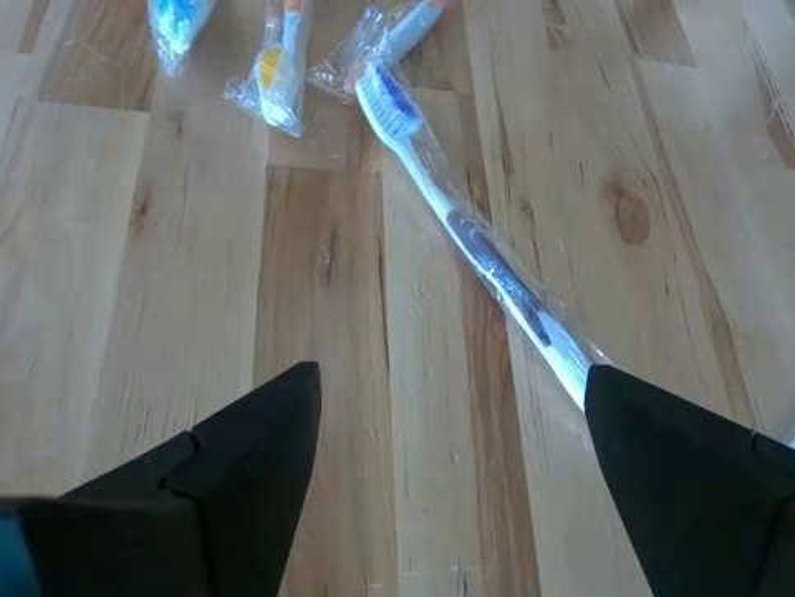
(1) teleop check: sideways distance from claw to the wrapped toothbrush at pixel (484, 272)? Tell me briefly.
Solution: I'd say 1.6 centimetres right.
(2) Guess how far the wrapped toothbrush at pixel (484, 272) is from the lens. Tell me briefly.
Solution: It's roughly 19.5 centimetres from the lens.
